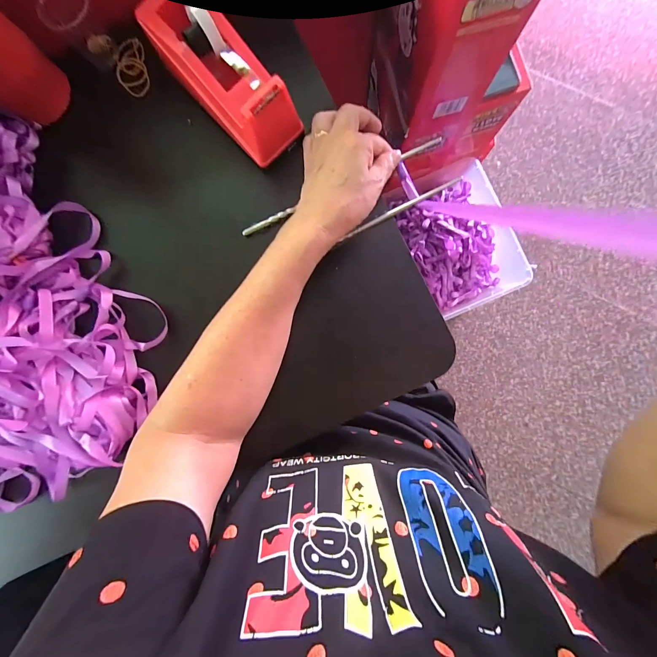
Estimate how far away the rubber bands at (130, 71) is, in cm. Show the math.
Endpoints: (126, 39), (138, 98)
Actual span ≈ 6.6 cm
Span in the image = √((138 − 126)² + (98 − 39)²) = 60 px
Focal length ≈ 310 px
Depth = focal length × actual span / span in the image = 310 × 6.6 / 60 = 34.1 cm
